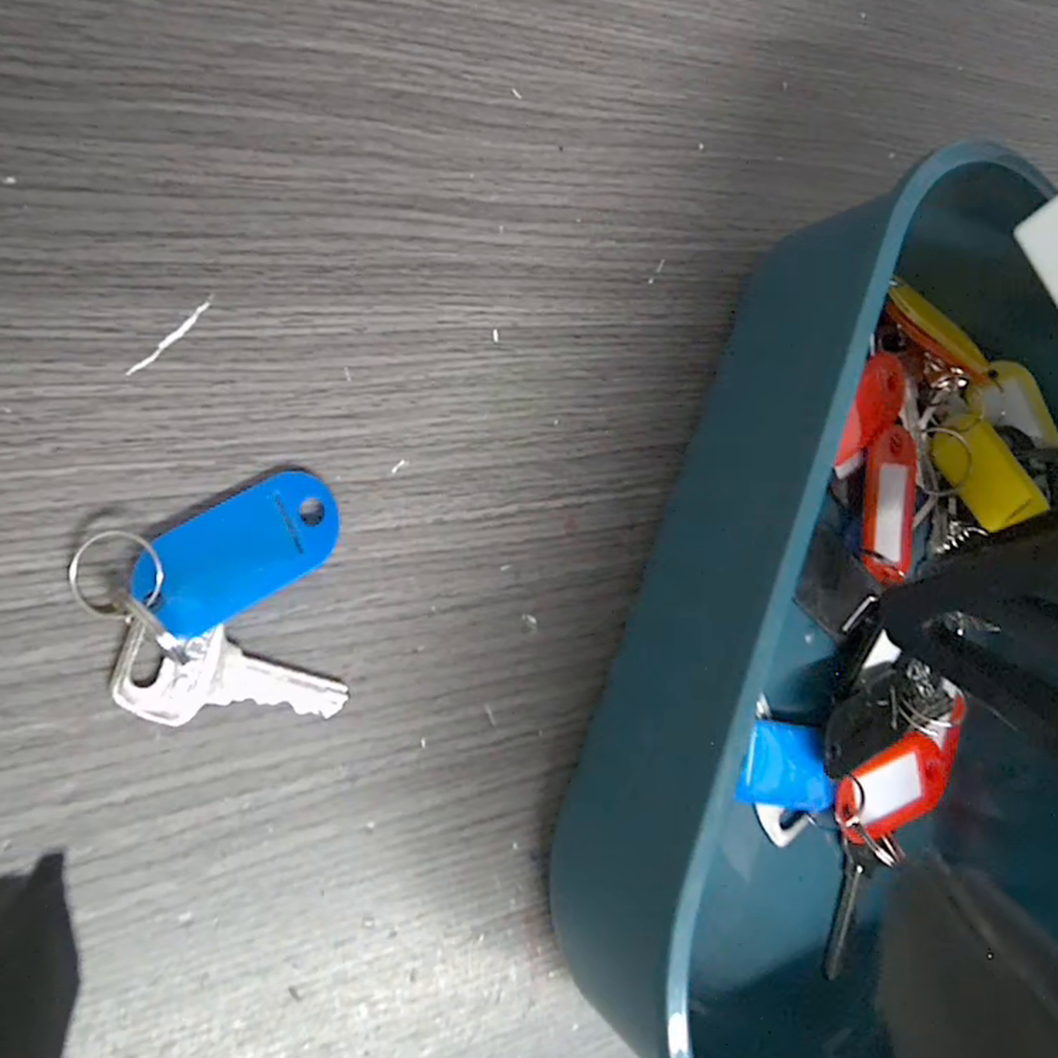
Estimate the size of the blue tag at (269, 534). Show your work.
Actual size ≈ 4.5 cm
Opposite edges: (155, 600), (332, 499)
Apparent size = √((332 - 155)² + (600 - 499)²) = 204 px
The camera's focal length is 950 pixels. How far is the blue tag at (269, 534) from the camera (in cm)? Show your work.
Depth = focal length · actual size / apparent size = 950 · 4.5 / 204 = 21.0 cm
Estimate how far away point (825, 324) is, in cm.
24.1
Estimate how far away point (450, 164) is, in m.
0.250
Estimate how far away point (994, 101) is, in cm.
37.0
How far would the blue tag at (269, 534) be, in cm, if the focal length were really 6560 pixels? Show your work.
Depth = focal length · actual size / apparent size = 6560 · 4.5 / 204 = 144.7 cm
